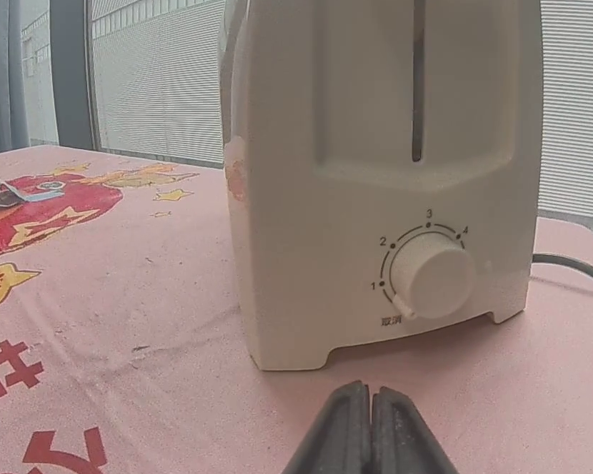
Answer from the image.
Does pixel (531, 72) fall at a range of less than 30 centimetres from the camera?
(A) Yes
(B) No
(A)
Of the two, pixel (542, 280) and pixel (301, 183), which is closest to the camera?
(A) pixel (542, 280)
(B) pixel (301, 183)
(B)
Work out how far pixel (294, 112) is from the camera's viewpoint.
(A) 10.9 centimetres
(B) 5.6 centimetres
(A)
Could you estimate how far pixel (191, 434) is from the camera?
(A) 57.4 centimetres
(B) 26.3 centimetres
(C) 12.0 centimetres
(D) 125.4 centimetres
(C)
Can you tell how far pixel (425, 208) is from the camera?
(A) 18.1 centimetres
(B) 12.5 centimetres
(B)
I need to know: is pixel (339, 207) over 27 centimetres from the camera?
(A) Yes
(B) No
(B)
